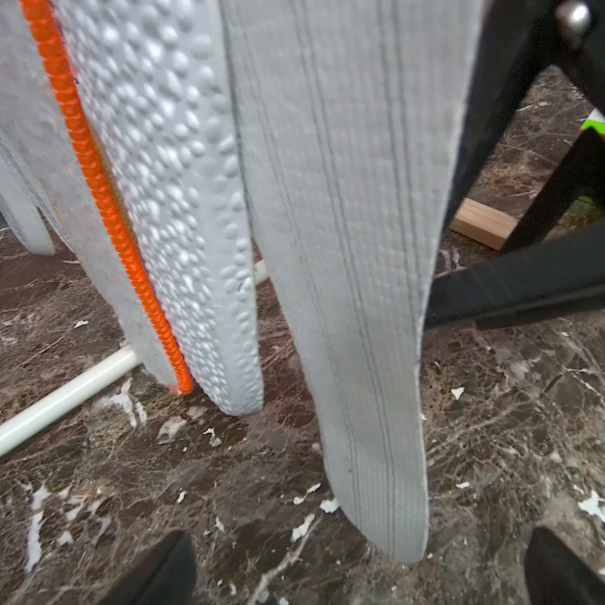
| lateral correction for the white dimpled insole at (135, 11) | Left |
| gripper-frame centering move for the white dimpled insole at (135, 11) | Left 3.3cm and up 9.8cm |
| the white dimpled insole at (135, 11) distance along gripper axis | 1.2cm |
